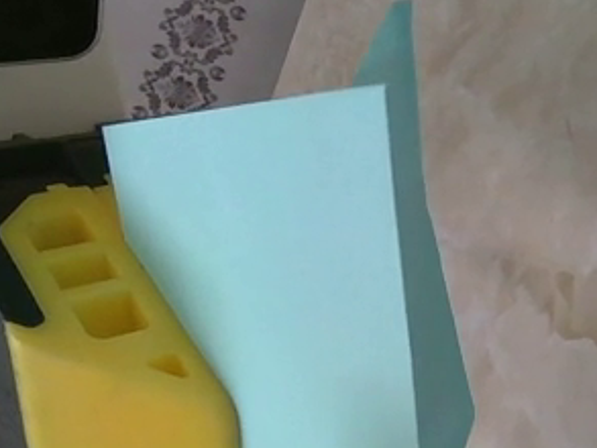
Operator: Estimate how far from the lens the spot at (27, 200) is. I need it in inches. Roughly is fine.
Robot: roughly 6 in
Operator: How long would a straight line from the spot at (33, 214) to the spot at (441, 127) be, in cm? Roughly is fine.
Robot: roughly 26 cm
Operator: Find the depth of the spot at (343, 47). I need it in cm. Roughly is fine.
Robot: roughly 56 cm
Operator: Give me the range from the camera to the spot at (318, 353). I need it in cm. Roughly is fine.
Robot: roughly 10 cm
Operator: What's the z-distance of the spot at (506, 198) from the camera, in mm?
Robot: roughly 302 mm
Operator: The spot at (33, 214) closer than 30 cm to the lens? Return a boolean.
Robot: true
